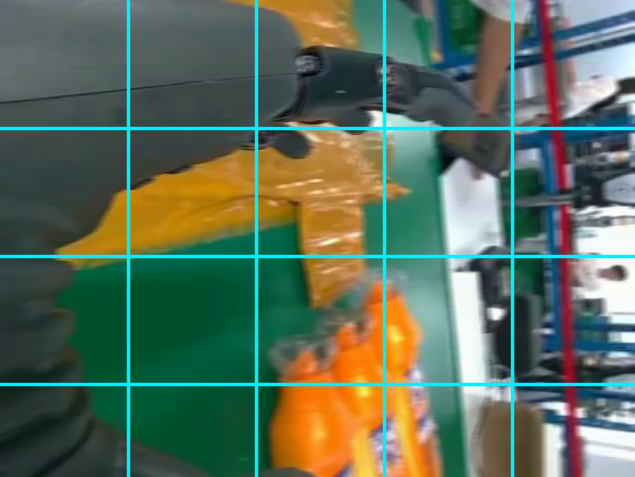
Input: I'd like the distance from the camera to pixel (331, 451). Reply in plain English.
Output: Around 350 millimetres.
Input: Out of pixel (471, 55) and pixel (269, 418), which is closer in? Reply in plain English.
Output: Pixel (269, 418) is the nearer one.
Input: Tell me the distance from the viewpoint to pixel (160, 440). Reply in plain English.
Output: 309 millimetres from the camera.
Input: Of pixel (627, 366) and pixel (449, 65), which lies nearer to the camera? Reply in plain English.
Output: Pixel (449, 65) is closer to the camera.
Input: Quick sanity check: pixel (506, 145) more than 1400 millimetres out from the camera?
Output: nope
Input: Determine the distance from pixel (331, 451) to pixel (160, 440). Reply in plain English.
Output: Looks like 133 millimetres.
